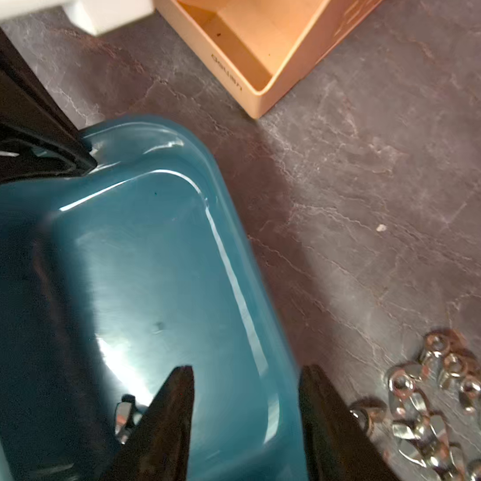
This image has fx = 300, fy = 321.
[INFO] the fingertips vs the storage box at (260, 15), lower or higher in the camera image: lower
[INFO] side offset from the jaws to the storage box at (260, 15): right: 1.2 centimetres
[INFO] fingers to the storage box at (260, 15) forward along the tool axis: 21.5 centimetres
